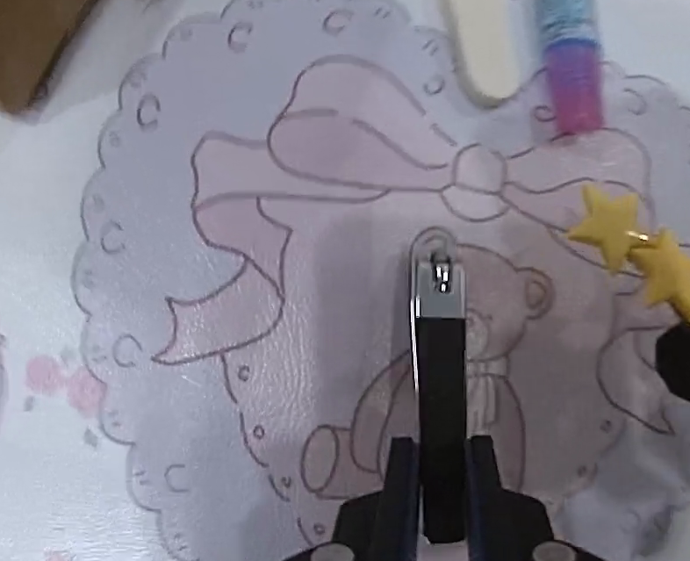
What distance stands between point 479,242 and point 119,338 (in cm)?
10.8

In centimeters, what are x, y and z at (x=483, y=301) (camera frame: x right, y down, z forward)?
(3.9, 0.6, 15.1)

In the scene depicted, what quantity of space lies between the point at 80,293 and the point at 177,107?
61 millimetres

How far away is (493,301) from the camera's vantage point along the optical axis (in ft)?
0.495

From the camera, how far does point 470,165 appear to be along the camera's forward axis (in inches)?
6.07

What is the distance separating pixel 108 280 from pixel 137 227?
17 millimetres

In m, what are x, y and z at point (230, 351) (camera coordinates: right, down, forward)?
(-0.032, 0.019, 0.146)

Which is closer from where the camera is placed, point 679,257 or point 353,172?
point 679,257

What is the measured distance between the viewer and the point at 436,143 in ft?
0.506

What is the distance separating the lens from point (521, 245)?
15.3cm

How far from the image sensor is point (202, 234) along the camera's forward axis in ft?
0.488

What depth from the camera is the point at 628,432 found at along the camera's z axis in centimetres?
14.9

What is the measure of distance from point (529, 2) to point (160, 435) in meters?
0.181

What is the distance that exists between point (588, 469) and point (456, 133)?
0.111 m

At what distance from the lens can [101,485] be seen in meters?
0.141

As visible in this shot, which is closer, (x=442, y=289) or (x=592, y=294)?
(x=442, y=289)

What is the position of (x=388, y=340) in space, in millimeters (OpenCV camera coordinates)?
(12, 16, 149)

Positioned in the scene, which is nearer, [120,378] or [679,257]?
[679,257]

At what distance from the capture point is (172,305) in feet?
0.482

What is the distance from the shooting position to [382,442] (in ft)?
0.480

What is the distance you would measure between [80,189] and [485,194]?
0.122m
